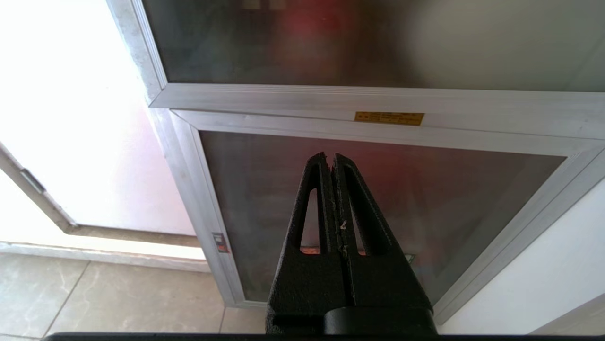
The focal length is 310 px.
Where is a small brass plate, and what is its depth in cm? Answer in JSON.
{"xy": [389, 118], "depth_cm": 40.7}
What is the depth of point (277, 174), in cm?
51.3
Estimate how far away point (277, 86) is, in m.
0.394
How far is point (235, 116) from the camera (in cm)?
43.5
